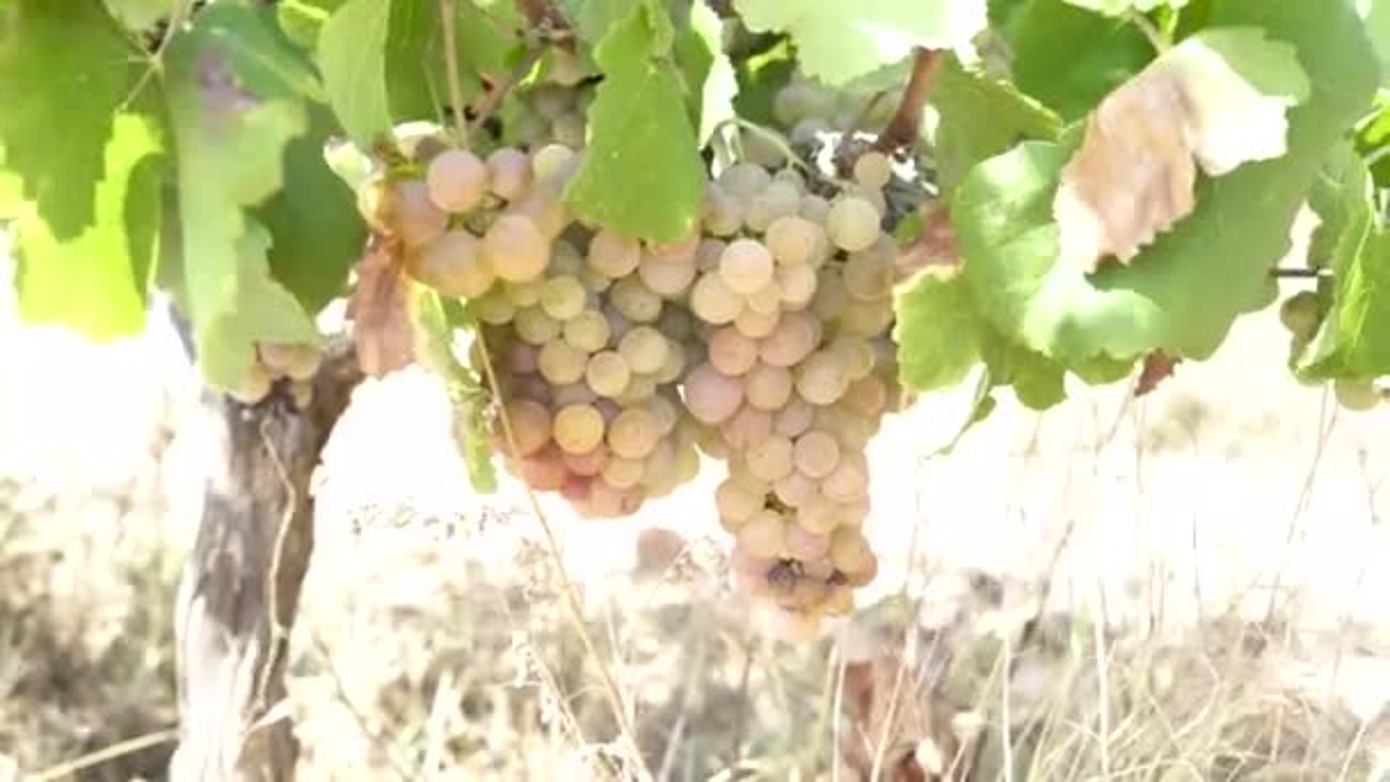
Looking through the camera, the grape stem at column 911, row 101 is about 102.1 cm away.
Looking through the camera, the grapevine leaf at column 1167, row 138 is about 91.6 cm away.
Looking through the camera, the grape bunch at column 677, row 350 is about 102.8 cm away.
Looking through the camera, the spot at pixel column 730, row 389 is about 102.5 cm away.
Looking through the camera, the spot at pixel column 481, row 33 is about 102.4 cm away.
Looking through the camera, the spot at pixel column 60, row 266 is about 99.0 cm away.
